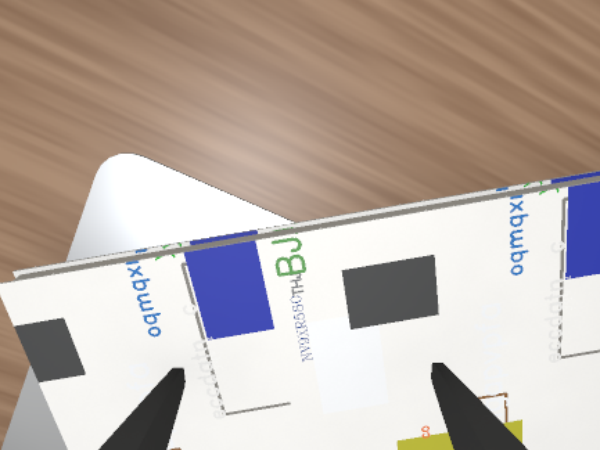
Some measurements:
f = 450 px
Distance of the book seen at x=363, y=337 from the lens?
Roughly 15.4 centimetres
Need depth of the spot at x=430, y=31 from the camera.
Roughly 13.4 centimetres
What depth does the camera see the spot at x=412, y=227 at?
Roughly 14.2 centimetres
I need to know which is nearer the camera, the spot at x=85, y=153 or the spot at x=259, y=417.
The spot at x=85, y=153
